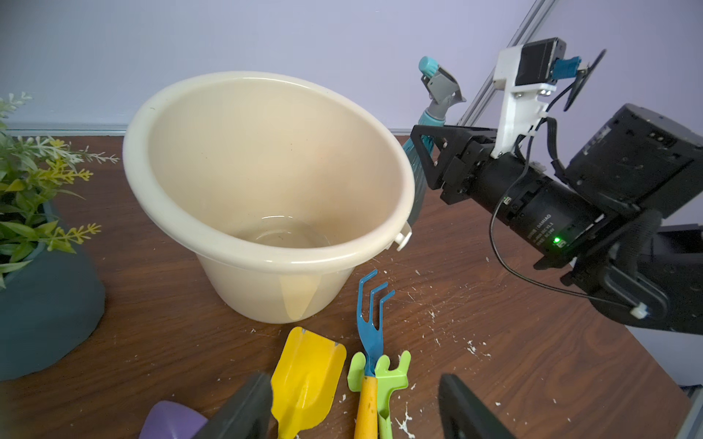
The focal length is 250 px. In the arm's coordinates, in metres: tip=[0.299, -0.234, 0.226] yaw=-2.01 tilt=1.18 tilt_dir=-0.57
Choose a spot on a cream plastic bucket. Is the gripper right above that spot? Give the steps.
Cream plastic bucket: at (262, 167)
Going straight down, the gripper lands at: (291, 422)
Gap right in the picture ~ -0.081 m
Gap up in the picture ~ 0.231 m
Picture right, in the arm's axes = (cos(yaw), sin(yaw)) = (cos(-2.01), sin(-2.01)) = (-0.425, -0.905)
Picture up, in the arm's axes = (-sin(yaw), cos(yaw)) = (0.905, -0.425)
Move = gap right * picture right + gap up * picture up = -0.081 * (-0.425, -0.905) + 0.231 * (0.905, -0.425) = (0.243, -0.025) m
Target = tip + move = (0.299, -0.234) + (0.243, -0.025) = (0.542, -0.259) m
Length of the move = sqrt(0.243**2 + (-0.025)**2) = 0.244 m
Lined up (within 0.02 m)? 0.244 >= 0.02, so no
